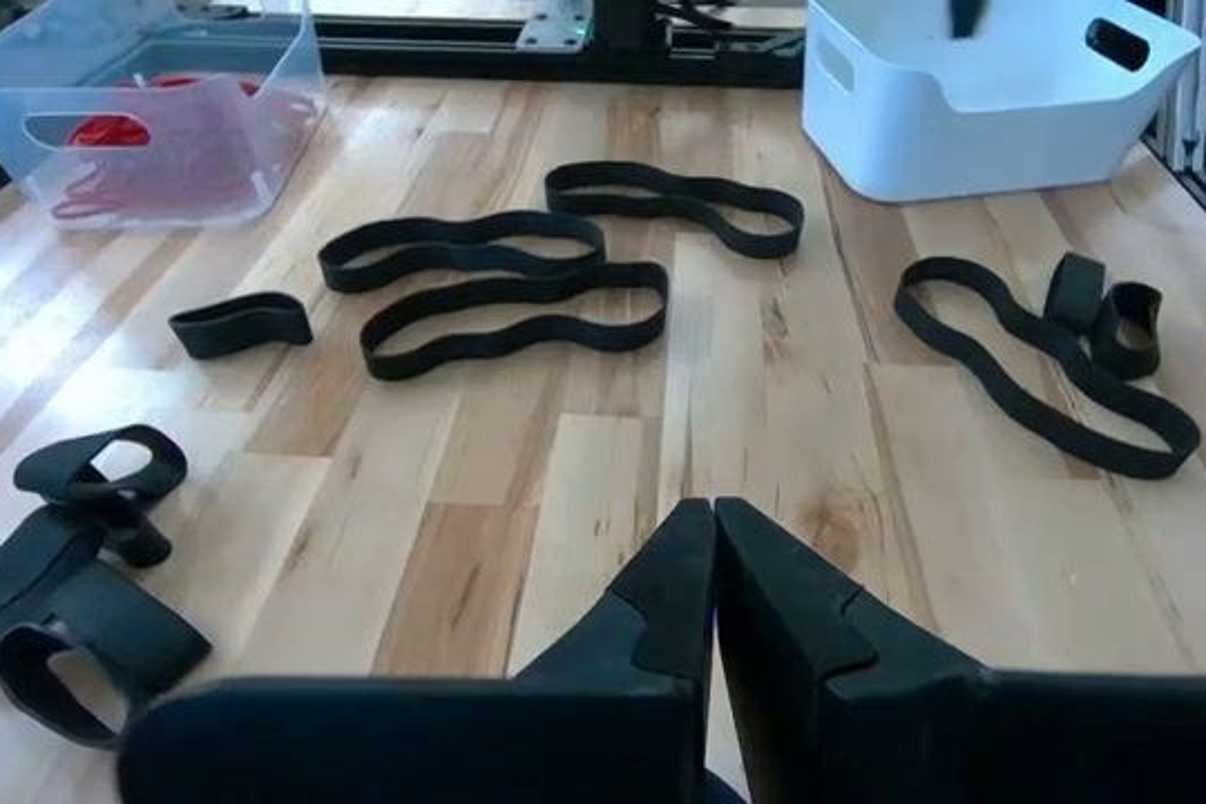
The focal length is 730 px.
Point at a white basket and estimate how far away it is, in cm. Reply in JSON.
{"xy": [997, 112], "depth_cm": 37.7}
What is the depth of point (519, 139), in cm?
48.2
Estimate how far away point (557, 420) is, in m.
0.30
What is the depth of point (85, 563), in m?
0.24
